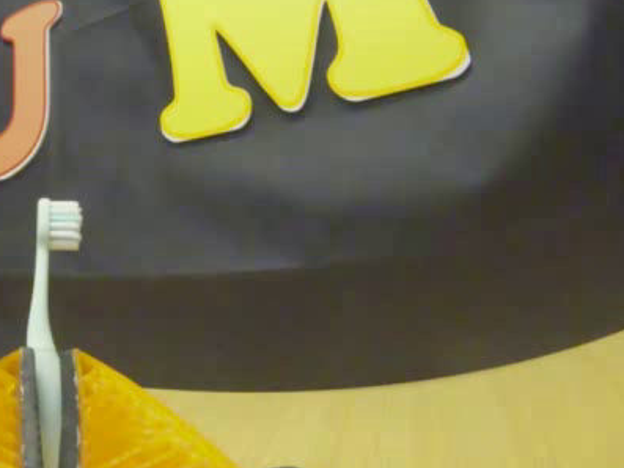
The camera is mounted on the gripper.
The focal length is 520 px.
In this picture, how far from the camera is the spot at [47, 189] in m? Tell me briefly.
Maybe 0.621 meters.
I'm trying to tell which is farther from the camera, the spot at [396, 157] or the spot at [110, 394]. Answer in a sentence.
The spot at [396, 157] is the more distant one.
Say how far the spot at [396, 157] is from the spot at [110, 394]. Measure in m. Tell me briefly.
Around 0.435 meters, point to point.
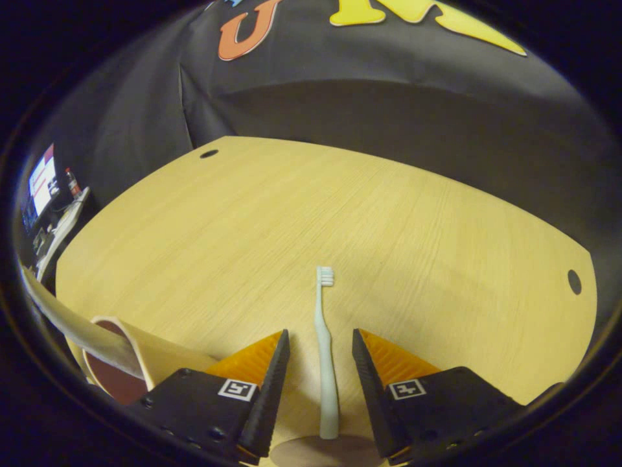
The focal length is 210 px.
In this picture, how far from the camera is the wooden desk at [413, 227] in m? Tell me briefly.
Maybe 0.221 meters.
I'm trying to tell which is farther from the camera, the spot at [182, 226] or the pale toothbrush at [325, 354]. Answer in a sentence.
The spot at [182, 226] is the more distant one.
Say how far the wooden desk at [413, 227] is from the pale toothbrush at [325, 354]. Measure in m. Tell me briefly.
Around 0.179 meters, point to point.
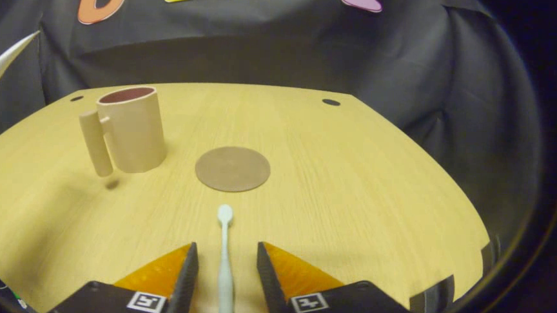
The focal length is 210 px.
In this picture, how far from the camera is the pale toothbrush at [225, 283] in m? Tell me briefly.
Maybe 0.118 meters.
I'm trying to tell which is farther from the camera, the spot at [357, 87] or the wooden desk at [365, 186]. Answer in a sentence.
The spot at [357, 87] is the more distant one.
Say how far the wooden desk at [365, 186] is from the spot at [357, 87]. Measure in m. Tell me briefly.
Around 0.507 meters, point to point.
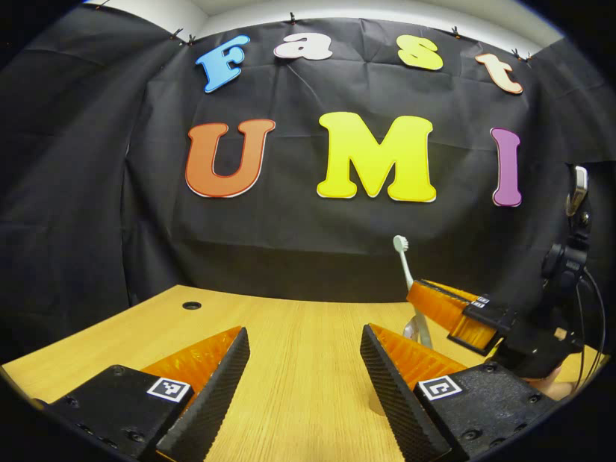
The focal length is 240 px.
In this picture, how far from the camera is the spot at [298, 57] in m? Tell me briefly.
Maybe 0.643 meters.
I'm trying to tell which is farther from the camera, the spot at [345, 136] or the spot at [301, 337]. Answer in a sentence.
The spot at [345, 136] is the more distant one.
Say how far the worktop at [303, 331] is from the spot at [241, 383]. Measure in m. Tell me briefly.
Around 0.205 meters, point to point.
